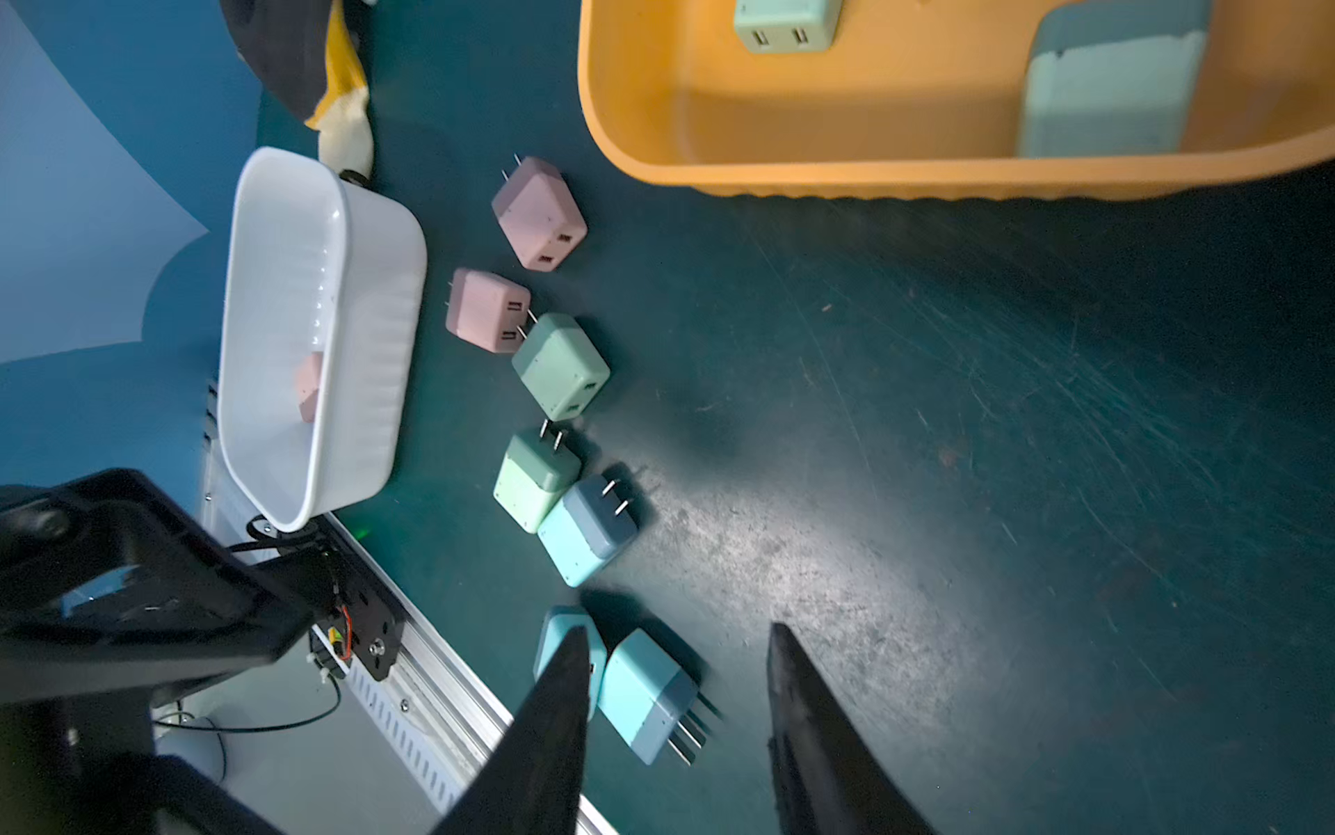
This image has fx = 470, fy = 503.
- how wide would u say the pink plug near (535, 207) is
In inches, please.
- 1.8 inches
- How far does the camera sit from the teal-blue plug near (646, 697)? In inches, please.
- 9.6 inches
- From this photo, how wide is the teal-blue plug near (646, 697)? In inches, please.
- 2.5 inches
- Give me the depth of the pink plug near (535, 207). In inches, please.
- 10.3 inches
